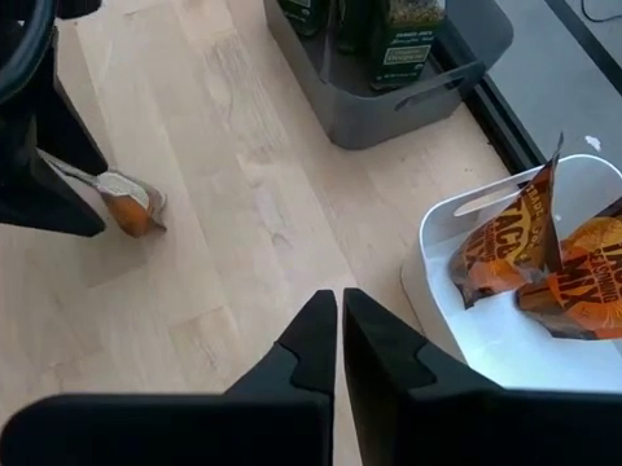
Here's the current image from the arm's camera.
the spot at <499, 311> depth estimate = 0.310 meters.
the spot at <595, 258> depth estimate = 0.258 meters.
the spot at <587, 145> depth estimate = 1.355 meters.
the spot at <152, 229> depth estimate = 0.322 meters.
the spot at <106, 399> depth estimate = 0.035 meters.
the spot at <498, 303> depth estimate = 0.312 meters.
the spot at <353, 152> depth from viewpoint = 0.354 meters.
the spot at <106, 399> to the spot at <595, 258> straight line = 0.294 meters.
